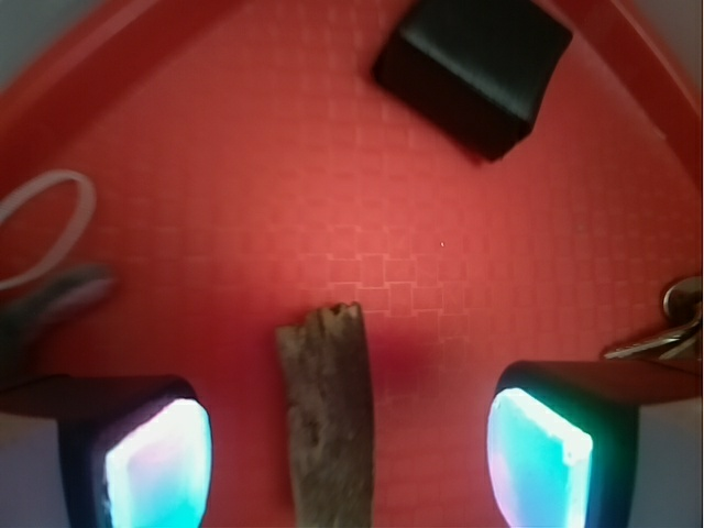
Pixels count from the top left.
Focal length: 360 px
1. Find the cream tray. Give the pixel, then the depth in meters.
There isn't a cream tray in this view.
2. Point to the orange tray, then give the depth in meters.
(275,188), 0.104 m
3. Tell me the distance from the viewpoint to the wood chip. Use a full sentence.
The depth of the wood chip is 0.086 m.
